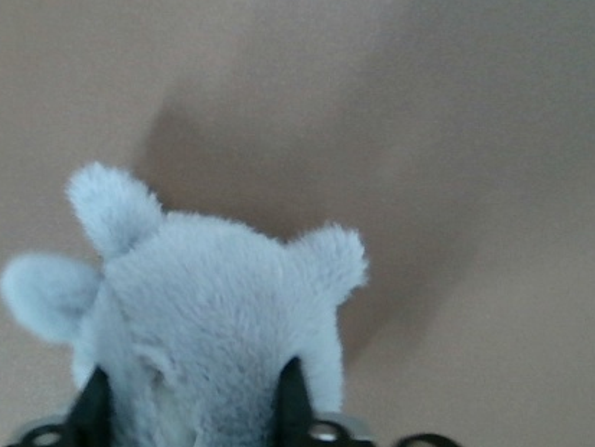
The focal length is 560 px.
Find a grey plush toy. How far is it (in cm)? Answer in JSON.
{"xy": [198, 306], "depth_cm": 14.3}
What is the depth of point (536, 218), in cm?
17.9
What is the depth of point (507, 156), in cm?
17.7
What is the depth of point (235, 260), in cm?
15.1
